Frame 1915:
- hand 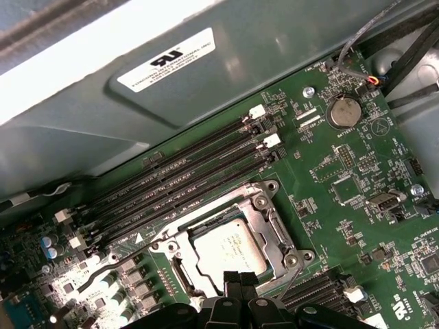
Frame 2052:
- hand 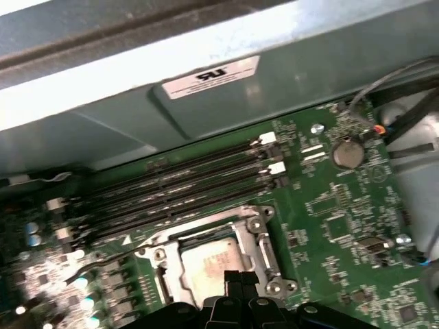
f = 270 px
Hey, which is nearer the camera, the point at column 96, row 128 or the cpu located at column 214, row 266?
the point at column 96, row 128
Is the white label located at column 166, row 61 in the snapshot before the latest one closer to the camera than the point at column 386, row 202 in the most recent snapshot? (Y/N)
Y
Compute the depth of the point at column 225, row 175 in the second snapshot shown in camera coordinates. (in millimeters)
around 193 mm
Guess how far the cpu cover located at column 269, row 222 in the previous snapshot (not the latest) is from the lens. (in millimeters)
around 185 mm
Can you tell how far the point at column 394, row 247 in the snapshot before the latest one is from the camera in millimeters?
around 188 mm
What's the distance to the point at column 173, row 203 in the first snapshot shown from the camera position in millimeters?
around 193 mm
